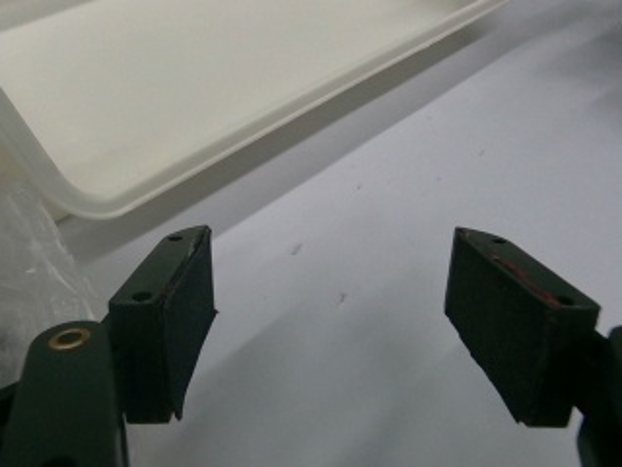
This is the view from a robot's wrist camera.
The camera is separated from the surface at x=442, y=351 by 11.9 centimeters.
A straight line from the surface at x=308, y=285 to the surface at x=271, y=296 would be 1.2 centimeters long.
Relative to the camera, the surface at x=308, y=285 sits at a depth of 12.9 centimeters.
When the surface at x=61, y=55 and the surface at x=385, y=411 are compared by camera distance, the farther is the surface at x=61, y=55.
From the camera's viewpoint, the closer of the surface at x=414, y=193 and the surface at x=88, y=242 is the surface at x=88, y=242.
